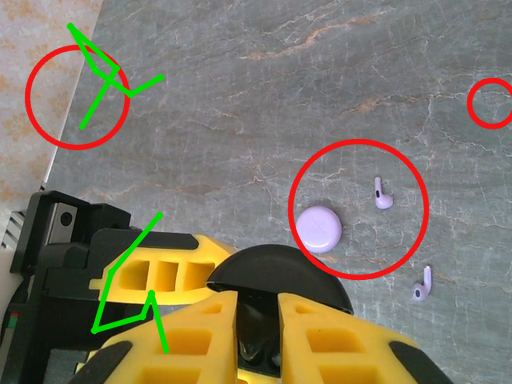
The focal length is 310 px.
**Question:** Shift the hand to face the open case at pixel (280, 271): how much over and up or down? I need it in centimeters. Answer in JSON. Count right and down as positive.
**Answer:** {"right_cm": 0.6, "down_cm": -1.0}

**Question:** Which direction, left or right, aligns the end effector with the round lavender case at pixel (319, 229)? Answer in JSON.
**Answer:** {"result": "right"}

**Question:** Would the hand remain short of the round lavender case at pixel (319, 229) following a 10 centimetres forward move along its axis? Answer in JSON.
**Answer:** {"result": true}

